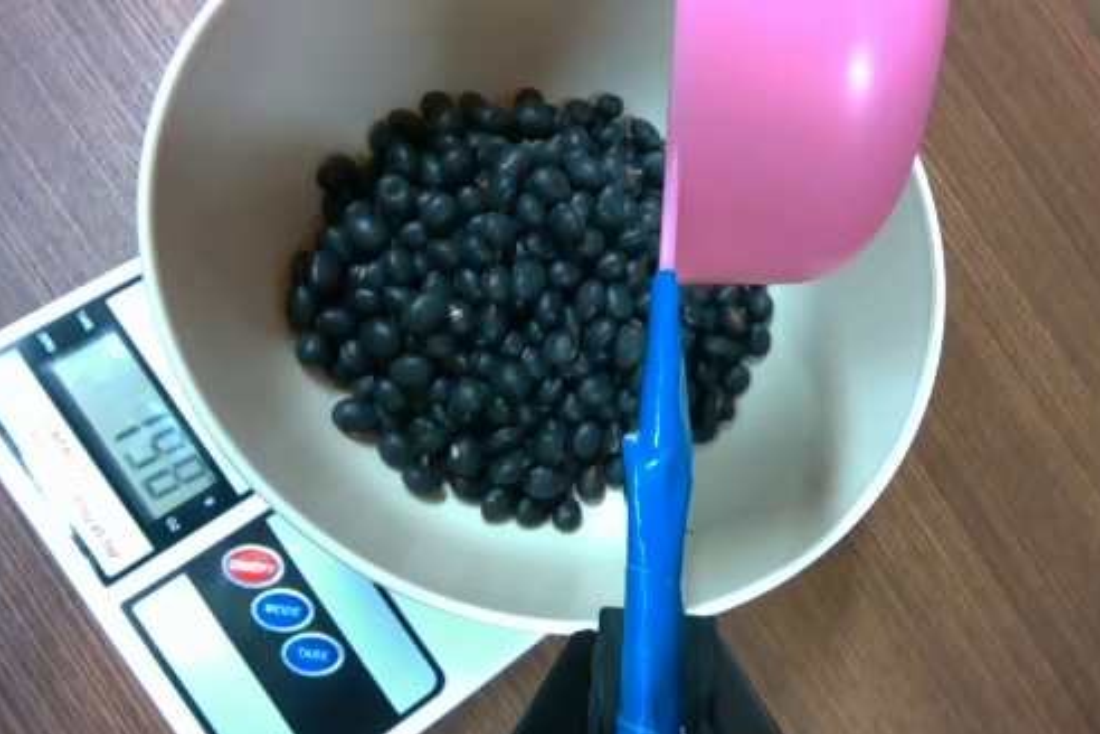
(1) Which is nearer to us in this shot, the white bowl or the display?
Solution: The white bowl
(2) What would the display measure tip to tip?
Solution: About 0.050 meters
